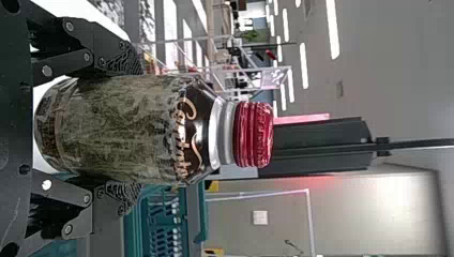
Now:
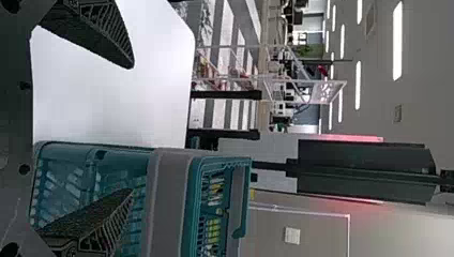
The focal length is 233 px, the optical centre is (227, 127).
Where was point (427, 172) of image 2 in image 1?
[365, 142]
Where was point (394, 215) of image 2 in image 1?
[344, 182]
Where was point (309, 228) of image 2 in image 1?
[275, 208]
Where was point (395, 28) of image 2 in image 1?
[329, 10]
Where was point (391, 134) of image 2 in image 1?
[337, 109]
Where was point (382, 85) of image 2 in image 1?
[324, 64]
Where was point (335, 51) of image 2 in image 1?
[280, 35]
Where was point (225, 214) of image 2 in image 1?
[184, 222]
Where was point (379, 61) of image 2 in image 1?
[319, 42]
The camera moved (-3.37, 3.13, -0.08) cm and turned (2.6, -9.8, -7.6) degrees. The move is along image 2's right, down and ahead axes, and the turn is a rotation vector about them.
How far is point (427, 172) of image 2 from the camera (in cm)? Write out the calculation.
In image 1: (365, 142)
Lens distortion: small
Without the rotation = (365, 142) rotated by (-2.6, 9.8, 7.6) degrees = (422, 179)
Shift in y = 179 - 172 = 7 px, too small to triangulate
Depth by eye ≈ 120.6 cm
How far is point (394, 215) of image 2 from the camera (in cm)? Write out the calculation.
In image 1: (344, 182)
Lens distortion: small
Without the rotation = (344, 182) rotated by (-2.6, 9.8, 7.6) degrees = (391, 220)
Shift in y = 220 - 215 = 5 px, too small to triangulate
Depth by eye ≈ 185.0 cm
